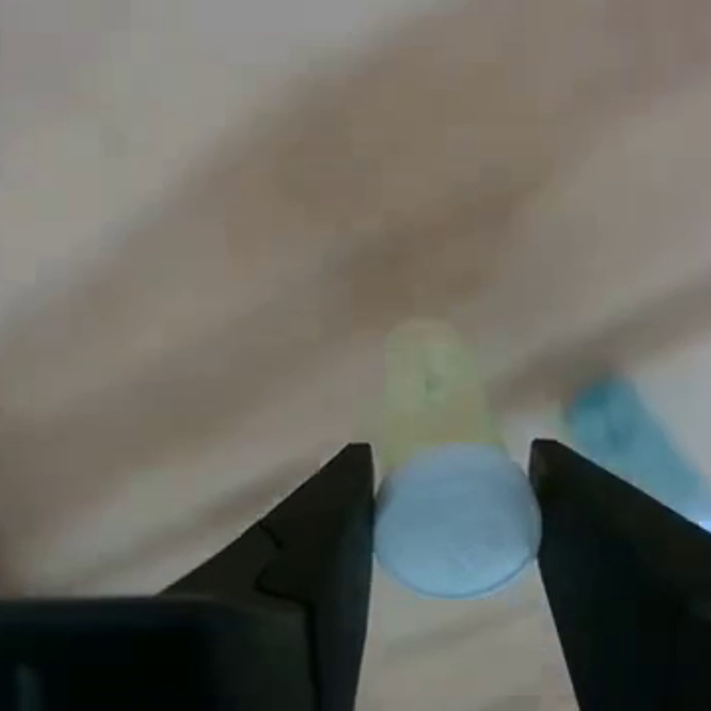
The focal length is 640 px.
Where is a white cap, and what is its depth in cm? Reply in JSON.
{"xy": [459, 514], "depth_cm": 9.2}
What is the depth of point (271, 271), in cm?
16.1
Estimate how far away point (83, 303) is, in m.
0.165
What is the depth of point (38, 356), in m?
0.171
